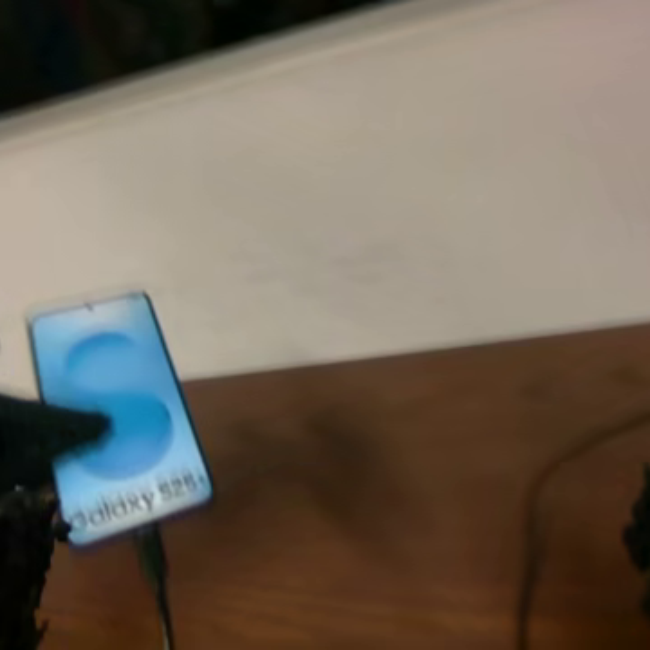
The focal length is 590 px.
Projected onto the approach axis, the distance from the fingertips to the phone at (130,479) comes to 0.162 m.
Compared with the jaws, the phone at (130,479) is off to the left.
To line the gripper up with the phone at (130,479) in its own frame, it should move 0.098 m to the left and 0.123 m down.
